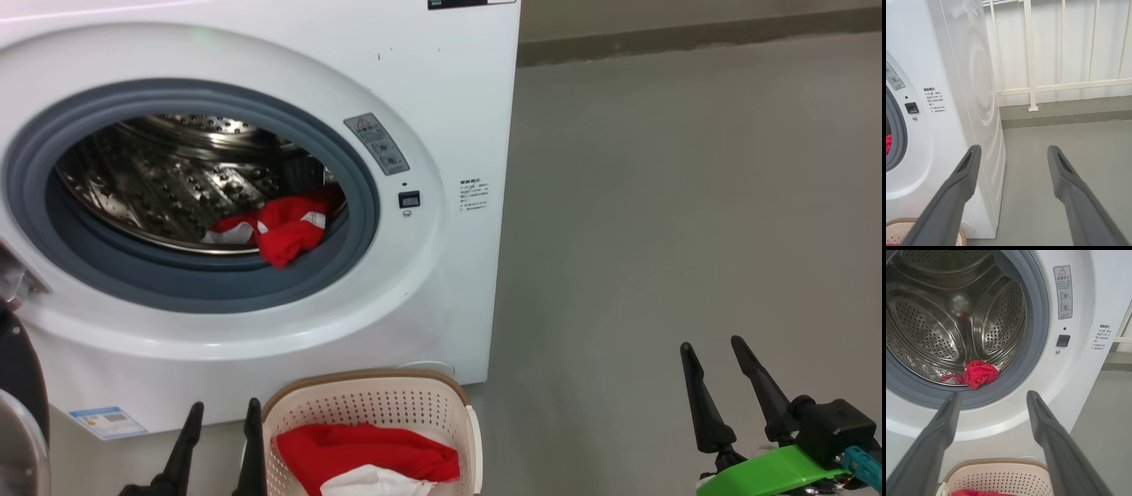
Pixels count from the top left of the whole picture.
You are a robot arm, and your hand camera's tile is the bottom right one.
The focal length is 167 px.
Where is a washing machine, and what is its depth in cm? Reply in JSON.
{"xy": [1102, 297], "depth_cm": 26.5}
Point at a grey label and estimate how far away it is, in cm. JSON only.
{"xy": [1063, 291], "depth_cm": 27.0}
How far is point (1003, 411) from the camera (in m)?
0.393
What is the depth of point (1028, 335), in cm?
31.9
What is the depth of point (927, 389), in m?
0.368
